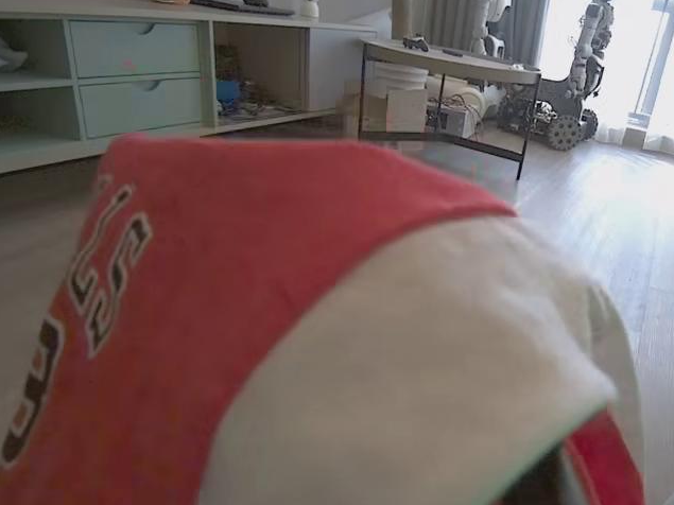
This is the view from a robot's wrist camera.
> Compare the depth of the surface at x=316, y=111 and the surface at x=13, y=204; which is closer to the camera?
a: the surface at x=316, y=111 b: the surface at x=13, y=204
b: the surface at x=13, y=204
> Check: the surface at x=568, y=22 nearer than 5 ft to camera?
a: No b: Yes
a: No
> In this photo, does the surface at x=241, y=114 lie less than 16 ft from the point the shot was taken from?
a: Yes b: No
a: Yes
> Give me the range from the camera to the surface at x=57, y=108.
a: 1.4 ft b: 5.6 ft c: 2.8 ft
b: 5.6 ft
